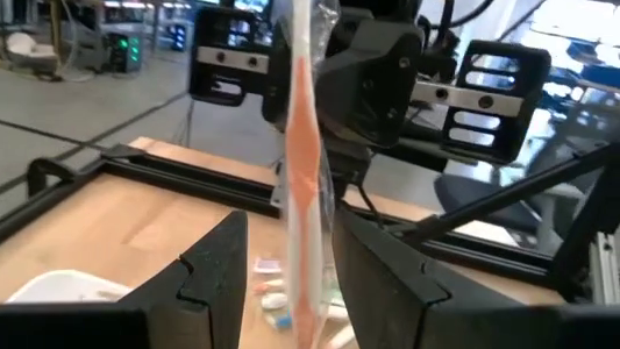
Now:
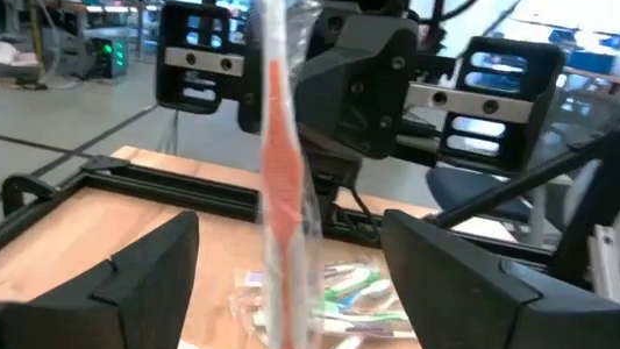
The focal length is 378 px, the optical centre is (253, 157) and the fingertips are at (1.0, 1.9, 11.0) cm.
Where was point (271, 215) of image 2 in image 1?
[294, 181]
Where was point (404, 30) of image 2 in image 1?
[410, 34]
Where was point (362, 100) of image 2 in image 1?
[372, 95]
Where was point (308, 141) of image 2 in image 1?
[325, 127]
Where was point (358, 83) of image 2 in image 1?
[369, 80]
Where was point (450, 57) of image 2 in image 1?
[454, 59]
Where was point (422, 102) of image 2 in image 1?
[426, 98]
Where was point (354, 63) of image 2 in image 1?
[365, 62]
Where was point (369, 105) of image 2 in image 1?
[378, 99]
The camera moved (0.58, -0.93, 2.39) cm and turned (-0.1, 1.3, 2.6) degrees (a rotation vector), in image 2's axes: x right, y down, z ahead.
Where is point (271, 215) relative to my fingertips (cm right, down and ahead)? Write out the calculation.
Match in image 1: (294, 181)
Lens distortion: small
With the camera's turn undone = (294, 181) rotated by (0.1, -1.3, -2.6) degrees = (286, 179)
Shift in y = 179 − 215 = -36 px
Pixels from centre = 179 − 157 = 22 px
Depth = (focal length × move down − pixels from centre × move ahead) ÷ shift = (378 × (-0.93) − 22 × 2.39) ÷ (-36) = (-351.54 − 52.58) ÷ (-36) = -404.12 ÷ (-36) = 11.2 cm
Right of the camera = (x − centre x) × depth ÷ focal length = (271 − 253) × 11.2 ÷ 378 = 0.5 cm
Down from the camera = (y − centre y) × depth ÷ focal length = (215 − 157) × 11.2 ÷ 378 = 1.7 cm
Offset = (right, down, depth) − fingertips = (0.5, 1.7, 11.2) − (1.0, 1.9, 11.0) = (-0.5, -0.2, 0.2) cm
If I closed now, would that point be between the fingertips? yes
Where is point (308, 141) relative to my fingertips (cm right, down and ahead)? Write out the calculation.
Match in image 1: (325, 127)
Lens distortion: small
With the camera's turn undone = (325, 127) rotated by (0.1, -1.3, -2.6) degrees = (315, 123)
Shift in y = 123 − 141 = -18 px
Pixels from centre = 123 − 157 = -34 px
Depth = (focal length × move down − pixels from centre × move ahead) ÷ shift = (378 × (-0.93) − (-34) × 2.39) ÷ (-18) = (-351.54 − (-81.26)) ÷ (-18) = -270.28 ÷ (-18) = 15.0 cm
Right of the camera = (x − centre x) × depth ÷ focal length = (308 − 253) × 15.0 ÷ 378 = 2.2 cm
Down from the camera = (y − centre y) × depth ÷ focal length = (141 − 157) × 15.0 ÷ 378 = -0.6 cm
Offset = (right, down, depth) − fingertips = (2.2, -0.6, 15.0) − (1.0, 1.9, 11.0) = (1.2, -2.5, 4.0) cm
If I closed now, would that point be between the fingertips? no
